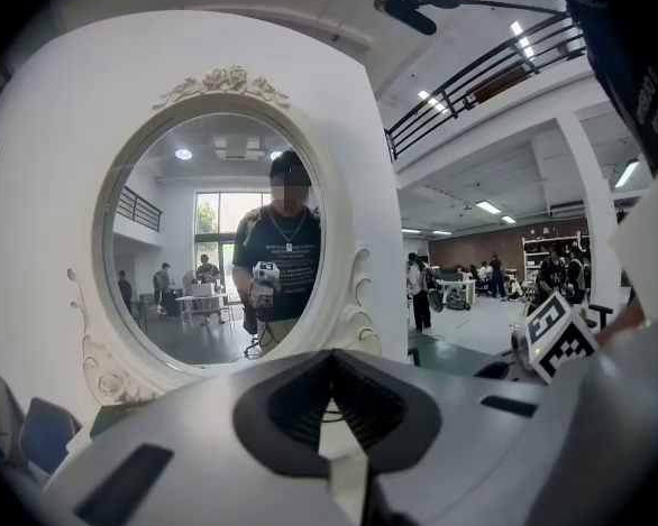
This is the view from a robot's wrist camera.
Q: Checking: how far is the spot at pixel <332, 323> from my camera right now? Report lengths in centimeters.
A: 30.9 cm or so.
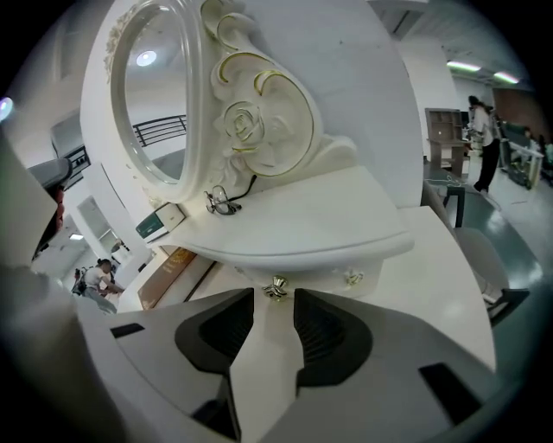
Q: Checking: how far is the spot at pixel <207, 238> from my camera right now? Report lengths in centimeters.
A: 14.7 cm or so.
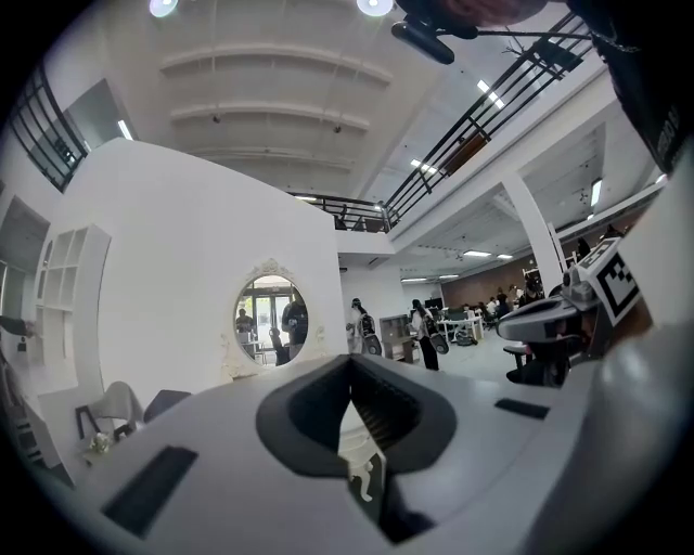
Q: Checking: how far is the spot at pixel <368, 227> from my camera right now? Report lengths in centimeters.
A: 358.4 cm or so.
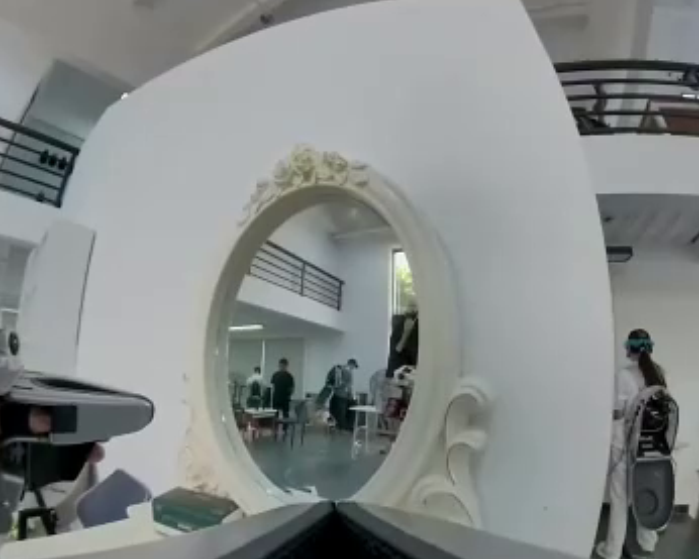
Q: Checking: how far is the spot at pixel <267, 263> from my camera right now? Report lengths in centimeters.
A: 63.9 cm or so.
